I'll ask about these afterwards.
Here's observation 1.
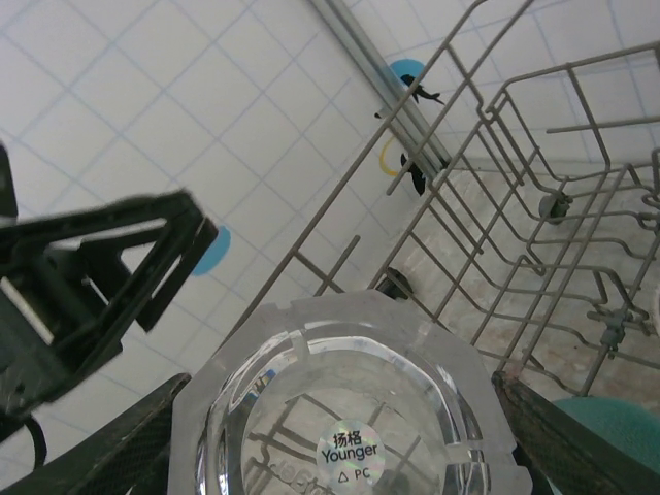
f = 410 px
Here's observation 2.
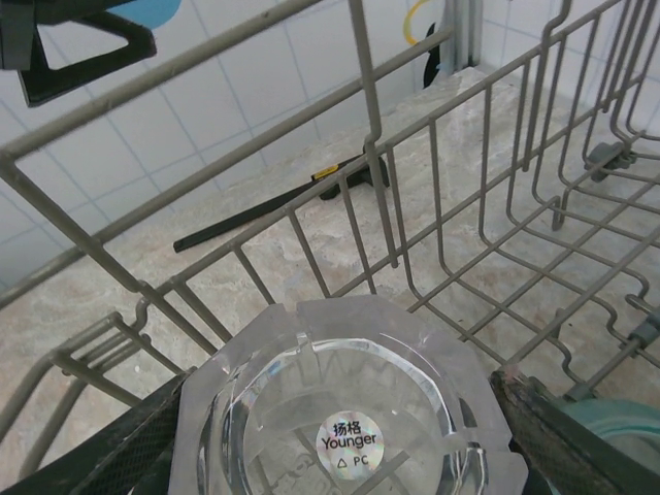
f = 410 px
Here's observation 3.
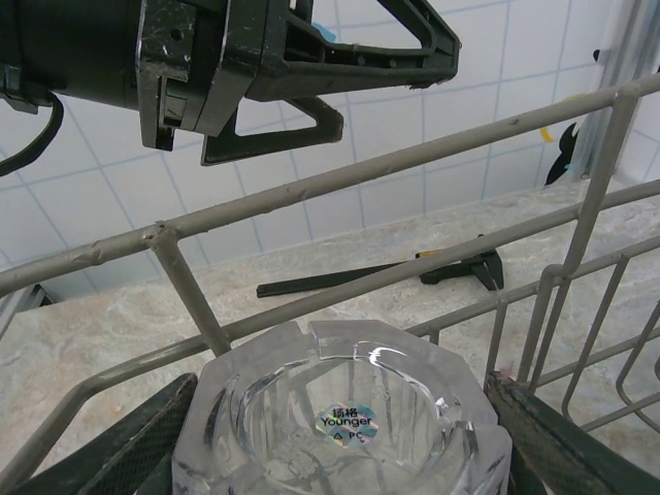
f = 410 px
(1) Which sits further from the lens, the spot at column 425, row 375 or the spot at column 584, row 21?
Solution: spot at column 584, row 21
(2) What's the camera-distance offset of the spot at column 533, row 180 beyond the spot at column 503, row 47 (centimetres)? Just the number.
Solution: 11.9
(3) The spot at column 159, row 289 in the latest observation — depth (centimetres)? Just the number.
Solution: 43.6
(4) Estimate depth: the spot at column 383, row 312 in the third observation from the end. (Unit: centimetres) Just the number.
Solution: 9.7
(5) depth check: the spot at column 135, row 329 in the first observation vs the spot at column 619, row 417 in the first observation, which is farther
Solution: spot at column 135, row 329 in the first observation
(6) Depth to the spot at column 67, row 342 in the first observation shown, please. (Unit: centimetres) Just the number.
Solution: 14.4
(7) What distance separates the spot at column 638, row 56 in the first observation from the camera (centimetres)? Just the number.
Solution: 36.0
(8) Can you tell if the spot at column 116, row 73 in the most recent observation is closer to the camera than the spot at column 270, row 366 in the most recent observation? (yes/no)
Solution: No
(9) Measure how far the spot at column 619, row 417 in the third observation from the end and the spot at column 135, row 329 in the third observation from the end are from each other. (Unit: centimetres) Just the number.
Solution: 55.3
